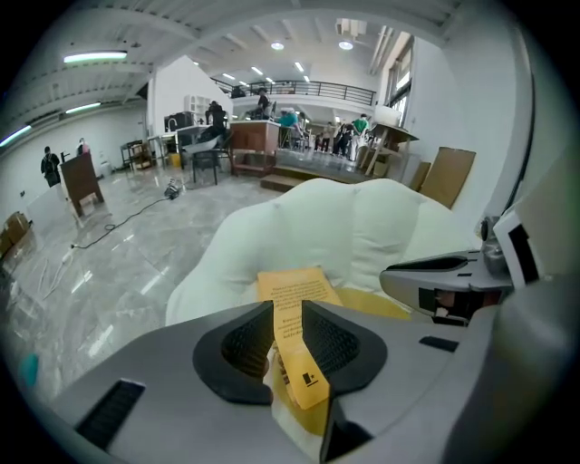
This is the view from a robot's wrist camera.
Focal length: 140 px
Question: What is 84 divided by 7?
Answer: It's 12.

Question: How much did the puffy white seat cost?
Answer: Can't tell from the photo.

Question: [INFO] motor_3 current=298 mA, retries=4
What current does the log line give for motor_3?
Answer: The log gives a current of 298 mA for motor_3.

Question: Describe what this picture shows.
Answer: A gripper is at a yellow printed card or packet in front of a puffy white seat, in a large workshop-like room with a shiny floor and people in the background.

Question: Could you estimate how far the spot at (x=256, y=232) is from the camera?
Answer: Roughly 29.7 centimetres

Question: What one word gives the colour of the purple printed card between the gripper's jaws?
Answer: Yellow

